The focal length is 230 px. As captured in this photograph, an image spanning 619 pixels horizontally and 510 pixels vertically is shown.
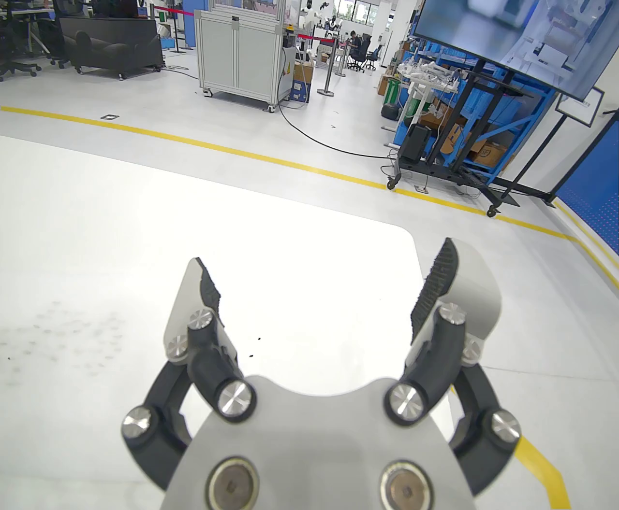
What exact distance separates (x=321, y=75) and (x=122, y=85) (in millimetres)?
3872

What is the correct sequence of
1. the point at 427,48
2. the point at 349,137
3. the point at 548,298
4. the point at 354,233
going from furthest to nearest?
1. the point at 427,48
2. the point at 349,137
3. the point at 548,298
4. the point at 354,233

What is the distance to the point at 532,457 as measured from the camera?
747mm

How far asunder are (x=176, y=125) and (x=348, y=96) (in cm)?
327.9

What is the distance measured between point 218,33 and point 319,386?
10.984ft

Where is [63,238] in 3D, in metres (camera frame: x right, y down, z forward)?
(-0.336, -0.002, 0.287)

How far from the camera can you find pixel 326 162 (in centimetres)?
212.0

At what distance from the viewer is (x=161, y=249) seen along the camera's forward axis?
12.08 inches

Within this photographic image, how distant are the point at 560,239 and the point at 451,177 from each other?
3.636 feet

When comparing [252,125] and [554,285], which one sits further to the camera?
[252,125]

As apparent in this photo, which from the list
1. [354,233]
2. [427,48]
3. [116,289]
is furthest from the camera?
[427,48]

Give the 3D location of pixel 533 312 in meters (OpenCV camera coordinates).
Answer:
(1.289, 0.417, 1.252)

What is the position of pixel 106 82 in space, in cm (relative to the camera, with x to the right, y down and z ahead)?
(-260.9, -202.1, 269.7)

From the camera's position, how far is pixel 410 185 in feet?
6.811

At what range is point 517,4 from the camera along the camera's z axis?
3.951 feet

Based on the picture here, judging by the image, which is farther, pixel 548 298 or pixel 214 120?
pixel 214 120

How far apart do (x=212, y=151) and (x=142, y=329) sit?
1966mm

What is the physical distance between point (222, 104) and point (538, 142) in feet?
11.176

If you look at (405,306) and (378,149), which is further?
(378,149)

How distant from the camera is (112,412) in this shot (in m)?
0.180

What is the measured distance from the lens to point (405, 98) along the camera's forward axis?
368.1 centimetres

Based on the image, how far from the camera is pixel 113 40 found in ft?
8.195

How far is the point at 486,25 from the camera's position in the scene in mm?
1313
